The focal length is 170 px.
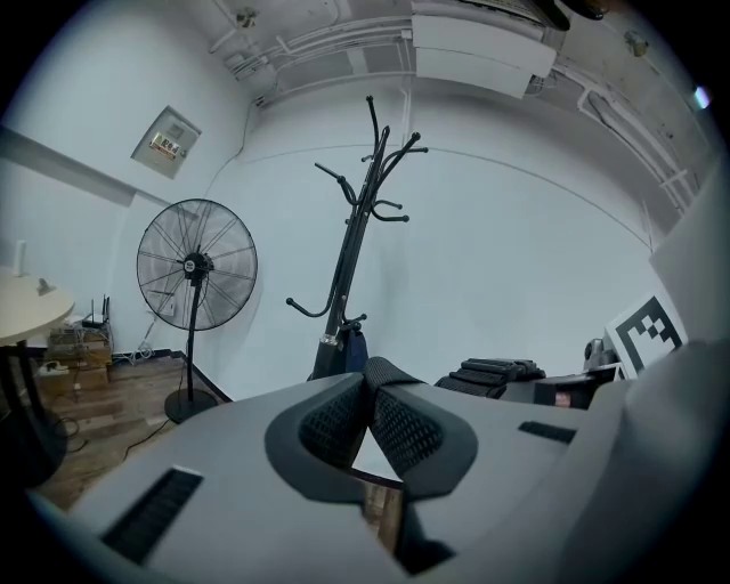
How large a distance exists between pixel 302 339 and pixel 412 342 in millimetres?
629

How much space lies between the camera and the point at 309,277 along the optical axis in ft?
3.326

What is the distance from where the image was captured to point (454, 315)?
797 millimetres

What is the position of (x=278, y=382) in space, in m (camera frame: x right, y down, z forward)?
(-0.564, 0.616, 0.994)

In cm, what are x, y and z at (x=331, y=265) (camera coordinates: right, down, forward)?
(-19.0, -14.4, 98.6)

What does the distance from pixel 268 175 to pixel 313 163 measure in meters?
0.470

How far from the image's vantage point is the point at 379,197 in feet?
3.201

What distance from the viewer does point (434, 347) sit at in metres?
0.799

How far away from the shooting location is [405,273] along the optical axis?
0.880 m

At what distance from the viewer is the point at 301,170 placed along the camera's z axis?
45.92 inches

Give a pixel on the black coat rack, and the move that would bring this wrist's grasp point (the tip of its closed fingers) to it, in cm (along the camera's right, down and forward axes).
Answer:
(351, 261), offset (-4.3, -13.4, 37.8)

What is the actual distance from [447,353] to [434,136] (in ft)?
4.726

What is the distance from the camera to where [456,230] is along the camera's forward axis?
84.7 centimetres

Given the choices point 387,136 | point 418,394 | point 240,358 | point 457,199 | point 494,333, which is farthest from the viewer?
point 240,358

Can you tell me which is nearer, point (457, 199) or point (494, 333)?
point (494, 333)

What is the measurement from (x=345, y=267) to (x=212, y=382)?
179.6 cm

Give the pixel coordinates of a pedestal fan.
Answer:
(195, 273)

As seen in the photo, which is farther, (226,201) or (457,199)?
(226,201)

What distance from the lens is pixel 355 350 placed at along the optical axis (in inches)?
19.66
